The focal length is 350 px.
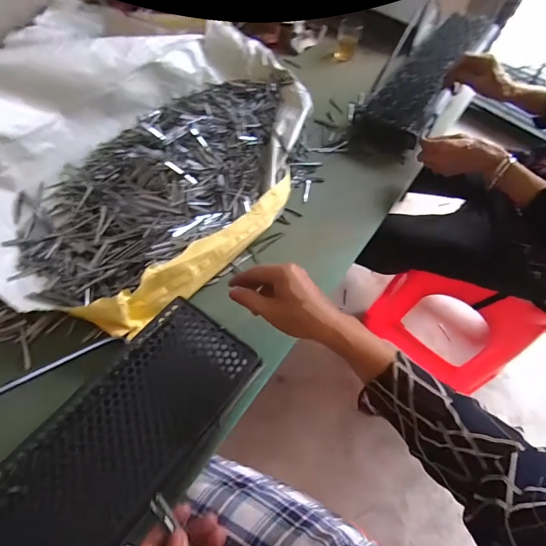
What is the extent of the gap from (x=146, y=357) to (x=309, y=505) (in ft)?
0.945

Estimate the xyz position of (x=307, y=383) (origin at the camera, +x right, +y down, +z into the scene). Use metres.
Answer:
(0.111, 0.352, 1.132)

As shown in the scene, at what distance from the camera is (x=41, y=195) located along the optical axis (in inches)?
26.28

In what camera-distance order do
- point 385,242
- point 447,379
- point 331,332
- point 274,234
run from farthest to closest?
point 447,379, point 385,242, point 274,234, point 331,332

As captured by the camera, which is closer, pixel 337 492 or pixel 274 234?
pixel 274 234

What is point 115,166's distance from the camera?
64.3 cm

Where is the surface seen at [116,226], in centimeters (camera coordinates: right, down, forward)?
(-26.0, -7.7, 59.1)

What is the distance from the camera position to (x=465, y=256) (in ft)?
2.641

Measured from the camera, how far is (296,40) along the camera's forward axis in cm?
101.3

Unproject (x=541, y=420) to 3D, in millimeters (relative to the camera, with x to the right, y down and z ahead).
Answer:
(886, 485, 1170)

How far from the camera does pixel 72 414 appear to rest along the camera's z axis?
39.2 centimetres

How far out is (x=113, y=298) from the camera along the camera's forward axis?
18.72 inches

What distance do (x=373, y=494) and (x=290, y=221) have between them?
0.840 m

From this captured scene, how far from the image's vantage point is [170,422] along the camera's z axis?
0.410m

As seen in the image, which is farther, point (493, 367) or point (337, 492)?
point (337, 492)

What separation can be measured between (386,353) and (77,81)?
684 mm

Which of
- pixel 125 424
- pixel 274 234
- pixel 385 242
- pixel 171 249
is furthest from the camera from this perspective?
pixel 385 242

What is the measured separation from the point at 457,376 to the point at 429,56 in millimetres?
854

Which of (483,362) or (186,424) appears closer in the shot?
(186,424)

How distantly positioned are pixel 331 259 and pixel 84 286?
15.69 inches

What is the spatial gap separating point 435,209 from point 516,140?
407 mm

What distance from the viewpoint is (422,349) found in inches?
40.48

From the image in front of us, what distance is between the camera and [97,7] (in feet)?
3.374
